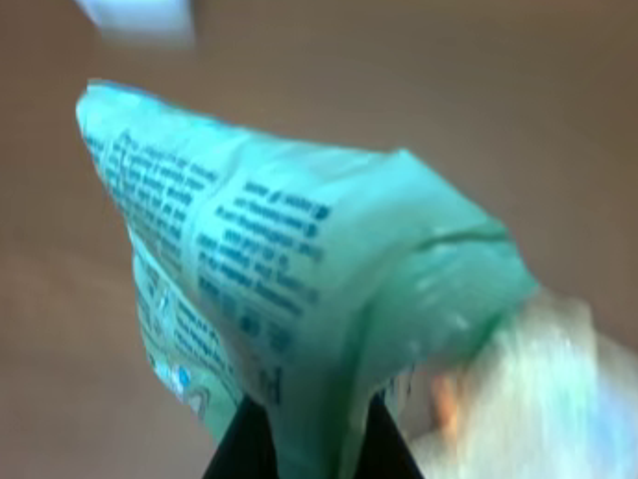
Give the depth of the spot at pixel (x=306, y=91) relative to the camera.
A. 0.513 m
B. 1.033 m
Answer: A
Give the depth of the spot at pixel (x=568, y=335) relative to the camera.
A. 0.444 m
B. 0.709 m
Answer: A
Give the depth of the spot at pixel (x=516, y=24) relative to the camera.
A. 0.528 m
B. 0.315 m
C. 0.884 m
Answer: A
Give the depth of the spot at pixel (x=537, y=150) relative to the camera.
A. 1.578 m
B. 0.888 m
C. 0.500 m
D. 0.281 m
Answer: C
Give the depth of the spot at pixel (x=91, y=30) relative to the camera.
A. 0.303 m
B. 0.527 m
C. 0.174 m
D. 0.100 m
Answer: B
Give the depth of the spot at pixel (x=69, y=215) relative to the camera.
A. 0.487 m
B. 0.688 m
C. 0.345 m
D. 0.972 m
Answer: A
